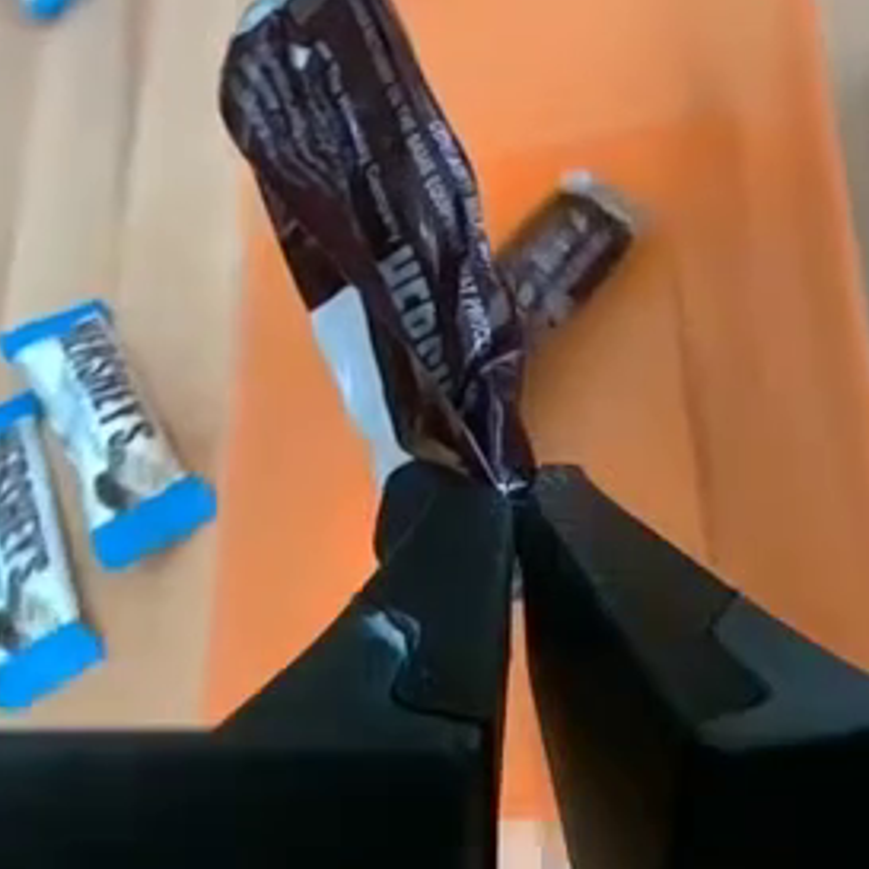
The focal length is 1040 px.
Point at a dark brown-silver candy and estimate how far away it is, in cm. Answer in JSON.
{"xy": [389, 224], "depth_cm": 10.1}
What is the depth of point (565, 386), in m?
0.262
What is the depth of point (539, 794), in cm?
22.7
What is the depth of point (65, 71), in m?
0.389
